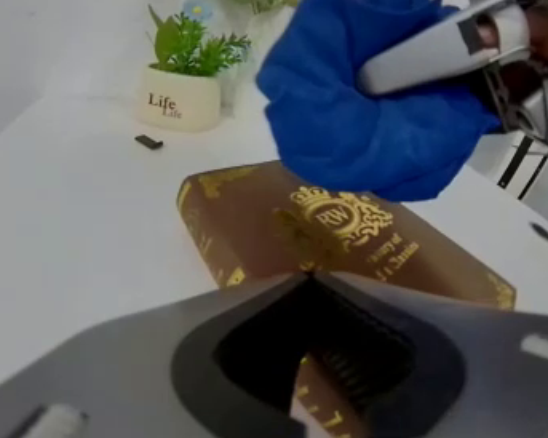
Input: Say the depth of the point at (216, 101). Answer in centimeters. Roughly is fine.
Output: about 32 cm
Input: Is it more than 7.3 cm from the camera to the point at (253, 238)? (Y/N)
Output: Y
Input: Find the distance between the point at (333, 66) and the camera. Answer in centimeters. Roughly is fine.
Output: about 10 cm
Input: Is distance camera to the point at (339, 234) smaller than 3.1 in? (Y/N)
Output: N
